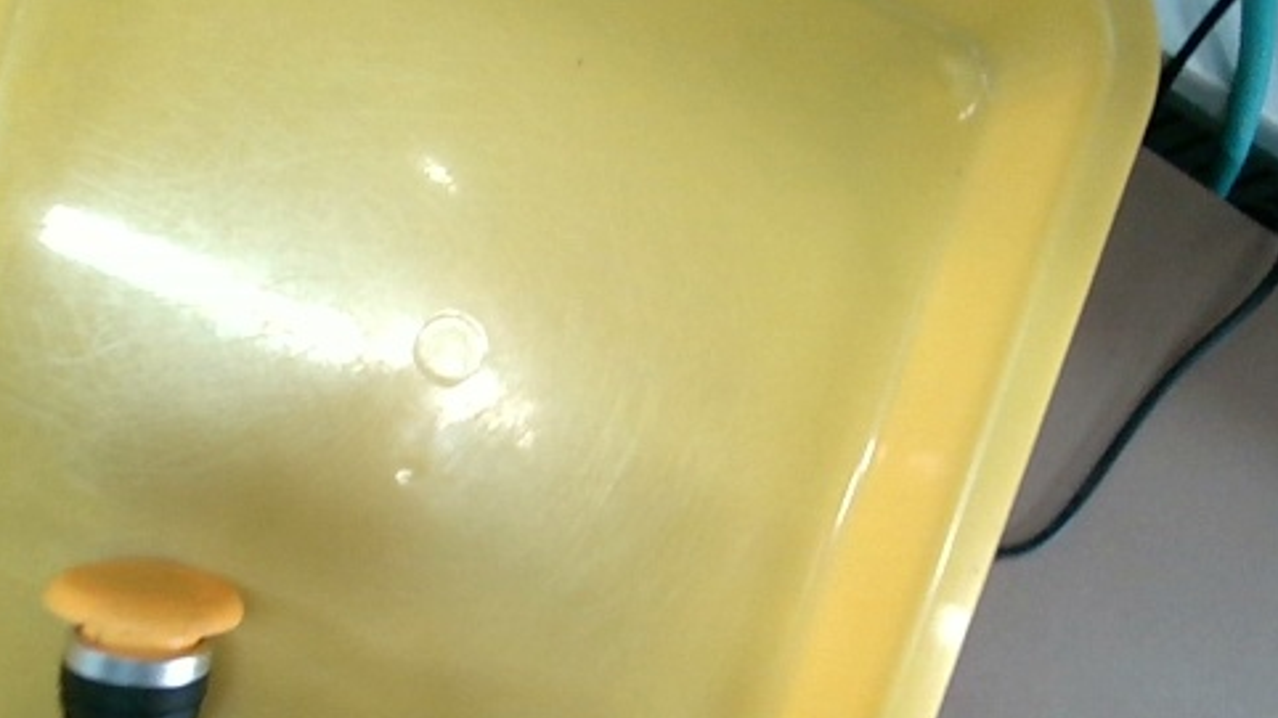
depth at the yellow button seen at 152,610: 0.21 m.
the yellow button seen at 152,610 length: 0.04 m.
